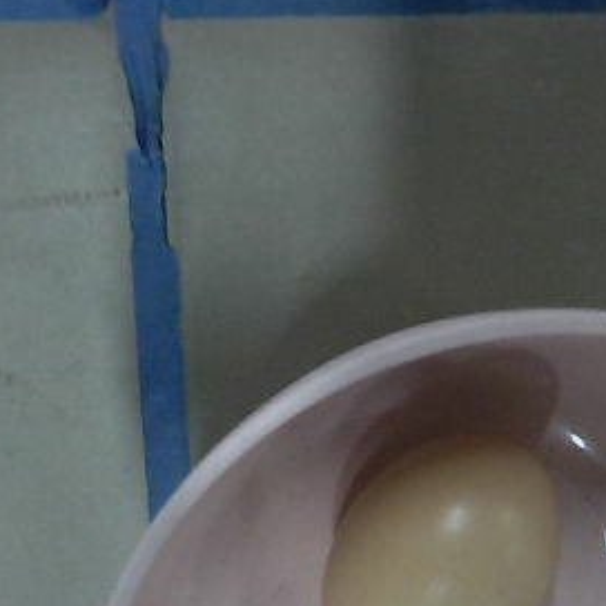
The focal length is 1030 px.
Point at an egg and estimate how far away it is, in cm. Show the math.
Location: (437, 578)
Opposite edges: (328, 565), (555, 565)
Apparent span = 555 - 328 = 227 px
True span ≈ 4.4 cm
Distance = focal length × true span / apparent span = 1030 × 4.4 / 227 = 20.0 cm
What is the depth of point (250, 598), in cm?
21.1
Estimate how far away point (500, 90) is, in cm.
20.9
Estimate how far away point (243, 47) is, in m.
0.20
